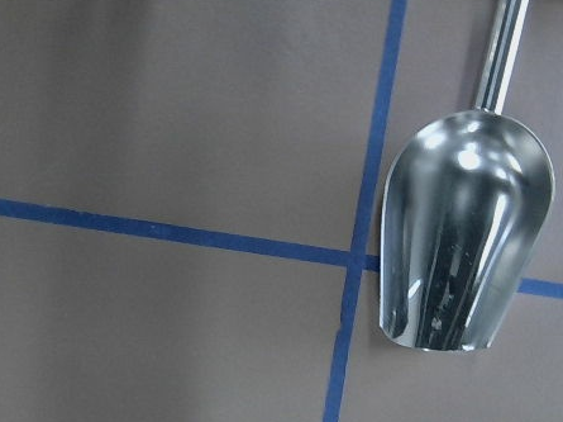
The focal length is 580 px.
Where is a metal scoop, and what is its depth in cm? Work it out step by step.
Location: (470, 181)
Edges: (424, 129), (553, 180)
Apparent span = √((553 − 424)² + (180 − 129)²) = 139 px
True span ≈ 7.9 cm
Distance from the camera = focal length × true span ÷ apparent span = 580 × 7.9 ÷ 139 = 33.0 cm
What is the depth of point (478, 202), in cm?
33.2
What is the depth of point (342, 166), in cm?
36.4
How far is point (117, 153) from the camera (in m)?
0.35
